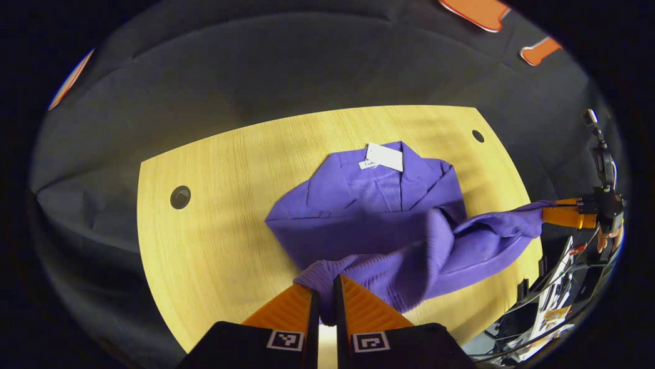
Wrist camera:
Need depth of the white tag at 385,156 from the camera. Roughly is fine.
About 0.43 meters

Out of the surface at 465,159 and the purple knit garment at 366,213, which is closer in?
The purple knit garment at 366,213

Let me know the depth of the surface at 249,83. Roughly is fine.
About 0.27 meters

